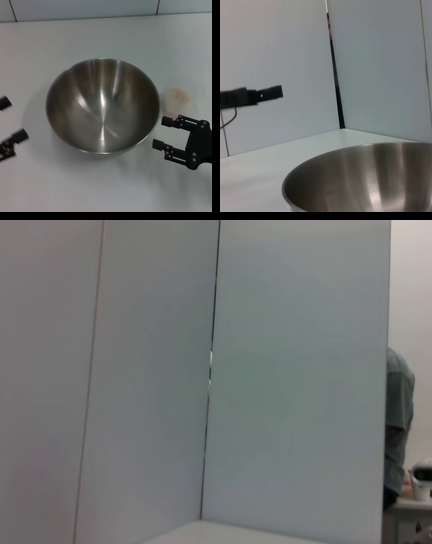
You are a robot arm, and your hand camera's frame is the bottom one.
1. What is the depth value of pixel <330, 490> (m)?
Pixel <330, 490> sits about 0.843 meters away.
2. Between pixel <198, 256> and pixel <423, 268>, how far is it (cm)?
Estimated: 177.7 centimeters.
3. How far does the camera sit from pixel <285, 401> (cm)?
The depth is 90.5 centimeters.
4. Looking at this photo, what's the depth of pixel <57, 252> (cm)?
58.9 centimeters from the camera.
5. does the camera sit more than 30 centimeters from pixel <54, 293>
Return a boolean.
true
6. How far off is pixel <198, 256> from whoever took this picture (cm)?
Estimated at 94.3 centimeters.
